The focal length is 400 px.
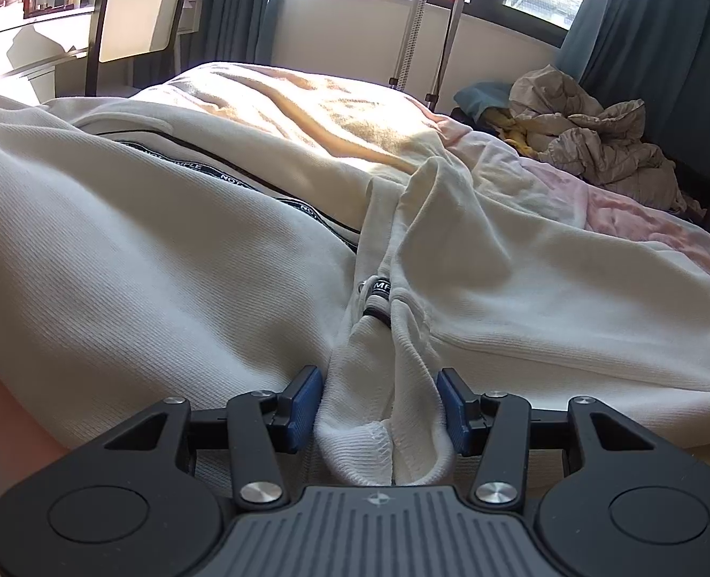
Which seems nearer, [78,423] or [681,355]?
[78,423]

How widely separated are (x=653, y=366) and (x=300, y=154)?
0.25 metres

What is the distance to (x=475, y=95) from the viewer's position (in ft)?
4.15

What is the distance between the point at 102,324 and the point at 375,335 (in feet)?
0.33

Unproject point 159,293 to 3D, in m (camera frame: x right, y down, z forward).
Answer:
(-0.070, 0.002, 0.131)

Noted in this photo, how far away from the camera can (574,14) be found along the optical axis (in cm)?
125.5

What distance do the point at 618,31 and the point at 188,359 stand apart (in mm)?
1794

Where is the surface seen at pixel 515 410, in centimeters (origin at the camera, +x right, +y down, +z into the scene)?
(3.9, 3.1, 9.1)

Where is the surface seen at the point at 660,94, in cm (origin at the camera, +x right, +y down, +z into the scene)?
(129.5, -83.2, 119.2)

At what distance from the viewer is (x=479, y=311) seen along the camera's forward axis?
0.19 metres

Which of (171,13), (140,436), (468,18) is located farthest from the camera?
(468,18)

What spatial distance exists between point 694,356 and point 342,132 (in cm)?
35.7

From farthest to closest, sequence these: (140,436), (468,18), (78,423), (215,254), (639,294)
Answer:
(468,18) > (639,294) > (215,254) > (78,423) > (140,436)

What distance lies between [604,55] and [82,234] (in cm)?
175.3

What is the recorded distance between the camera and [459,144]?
17.47 inches

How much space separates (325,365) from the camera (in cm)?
14.7

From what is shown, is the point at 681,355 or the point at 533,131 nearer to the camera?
the point at 681,355

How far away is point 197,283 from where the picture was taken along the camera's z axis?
0.482ft

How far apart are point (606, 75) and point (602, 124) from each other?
459 millimetres

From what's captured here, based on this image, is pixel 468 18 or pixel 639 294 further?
pixel 468 18

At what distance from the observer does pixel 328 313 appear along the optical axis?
16.5 cm

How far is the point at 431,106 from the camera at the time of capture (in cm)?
123.0

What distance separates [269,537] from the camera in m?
0.05
